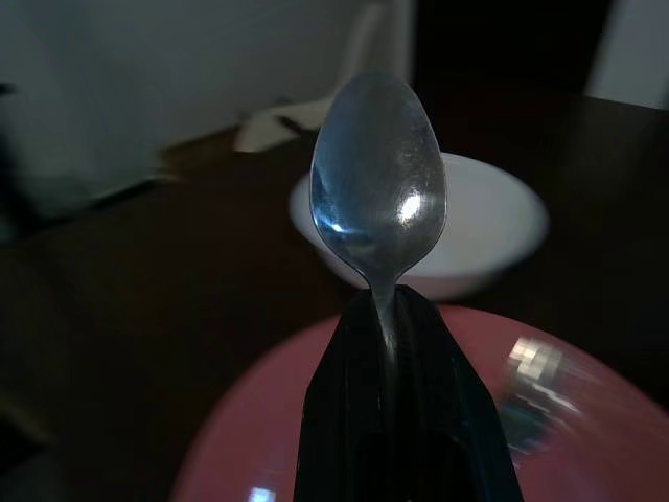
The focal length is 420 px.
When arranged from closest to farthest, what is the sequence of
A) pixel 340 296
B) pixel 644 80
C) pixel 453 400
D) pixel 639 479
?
pixel 453 400 < pixel 639 479 < pixel 340 296 < pixel 644 80

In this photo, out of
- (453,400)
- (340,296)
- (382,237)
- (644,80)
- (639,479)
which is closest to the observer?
(453,400)

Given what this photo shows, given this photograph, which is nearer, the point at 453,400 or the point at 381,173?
the point at 453,400

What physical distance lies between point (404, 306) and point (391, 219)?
0.030 metres

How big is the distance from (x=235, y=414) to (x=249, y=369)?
50 millimetres

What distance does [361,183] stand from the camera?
0.119 m

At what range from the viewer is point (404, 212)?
0.382 feet

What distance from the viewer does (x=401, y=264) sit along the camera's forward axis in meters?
0.113

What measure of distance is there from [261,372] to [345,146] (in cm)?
12.6

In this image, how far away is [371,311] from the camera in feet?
0.305

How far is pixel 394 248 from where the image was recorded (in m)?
0.114

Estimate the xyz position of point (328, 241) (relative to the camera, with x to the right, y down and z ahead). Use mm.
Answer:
(-2, -2, 119)

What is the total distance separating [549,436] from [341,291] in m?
0.142

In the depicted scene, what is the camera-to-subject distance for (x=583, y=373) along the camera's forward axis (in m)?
0.202

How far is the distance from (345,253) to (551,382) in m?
0.152

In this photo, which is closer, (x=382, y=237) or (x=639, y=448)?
(x=382, y=237)

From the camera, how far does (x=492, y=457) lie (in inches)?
2.50

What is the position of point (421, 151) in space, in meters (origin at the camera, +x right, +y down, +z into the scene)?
(0.025, -0.028, 0.123)

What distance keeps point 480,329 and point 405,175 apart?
0.470ft

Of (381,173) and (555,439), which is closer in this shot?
(381,173)

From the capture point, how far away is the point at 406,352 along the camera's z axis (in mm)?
81

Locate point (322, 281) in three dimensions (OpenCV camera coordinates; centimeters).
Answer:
(-0.8, 2.4, 29.2)

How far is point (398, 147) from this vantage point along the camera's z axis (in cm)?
12.1
